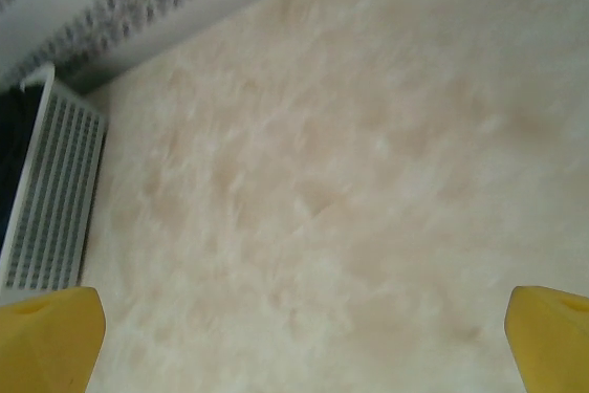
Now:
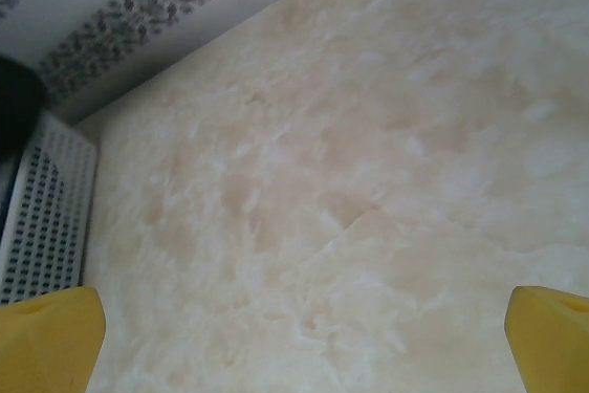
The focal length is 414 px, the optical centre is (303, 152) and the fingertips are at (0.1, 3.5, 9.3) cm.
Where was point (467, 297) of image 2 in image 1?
[409, 287]
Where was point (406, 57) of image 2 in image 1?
[384, 59]
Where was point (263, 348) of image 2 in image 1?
[235, 316]
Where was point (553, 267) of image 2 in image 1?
[485, 267]
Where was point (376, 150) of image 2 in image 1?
[349, 146]
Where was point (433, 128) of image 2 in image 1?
[399, 131]
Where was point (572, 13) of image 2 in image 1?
[534, 32]
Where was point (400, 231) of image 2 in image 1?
[361, 222]
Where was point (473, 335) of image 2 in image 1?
[410, 321]
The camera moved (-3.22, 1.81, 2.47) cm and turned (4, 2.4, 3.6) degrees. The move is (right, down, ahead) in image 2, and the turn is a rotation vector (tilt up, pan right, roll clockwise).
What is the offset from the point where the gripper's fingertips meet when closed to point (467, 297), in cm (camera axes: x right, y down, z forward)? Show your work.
Match in image 1: (409, 287)
Lens distortion: small
Without the rotation = (409, 287) rotated by (-4, -2.4, -3.6) degrees = (402, 312)
Disparity in x = 402 - 467 = -65 px
Pixels from centre = 402 - 303 = 99 px
Depth = (focal length * move right - pixels from centre * move ahead) / disparity = (414 * (-3.22) - 99 * 2.47) / (-65) = (-1333.08 - 244.53) / (-65) = -1577.61 / (-65) = 24.3 cm
Right of the camera = (x - centre x) * depth / focal length = (467 - 303) * 24.3 / 414 = 9.6 cm
Down from the camera = (y - centre y) * depth / focal length = (297 - 152) * 24.3 / 414 = 8.5 cm
From the fingertips = (right, down, depth) - fingertips = (9.6, 8.5, 24.3) - (0.1, 3.5, 9.3) = (9.5, 5.0, 15.0) cm
Between the fingers? no
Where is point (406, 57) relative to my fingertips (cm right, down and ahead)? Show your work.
Match in image 1: (384, 59)
Lens distortion: small
Without the rotation = (384, 59) rotated by (-4, -2.4, -3.6) degrees = (360, 85)
Disparity in x = 360 - 406 = -46 px
Pixels from centre = 360 - 303 = 57 px
Depth = (focal length * move right - pixels from centre * move ahead) / disparity = (414 * (-3.22) - 57 * 2.47) / (-46) = (-1333.08 - 140.79) / (-46) = -1473.87 / (-46) = 32.0 cm
Right of the camera = (x - centre x) * depth / focal length = (406 - 303) * 32.0 / 414 = 8.0 cm
Down from the camera = (y - centre y) * depth / focal length = (57 - 152) * 32.0 / 414 = -7.3 cm
From the fingertips = (right, down, depth) - fingertips = (8.0, -7.3, 32.0) - (0.1, 3.5, 9.3) = (7.9, -10.8, 22.7) cm
Between the fingers? no
